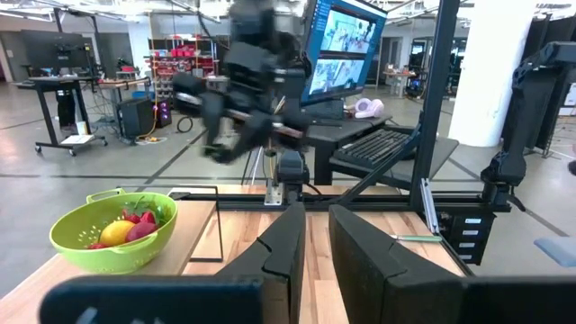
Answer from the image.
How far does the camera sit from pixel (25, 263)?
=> 1.61 meters.
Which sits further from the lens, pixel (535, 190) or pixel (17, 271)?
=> Pixel (535, 190).
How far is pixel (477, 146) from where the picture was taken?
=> 3.40 meters.
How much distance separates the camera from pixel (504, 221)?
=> 1.99 meters.
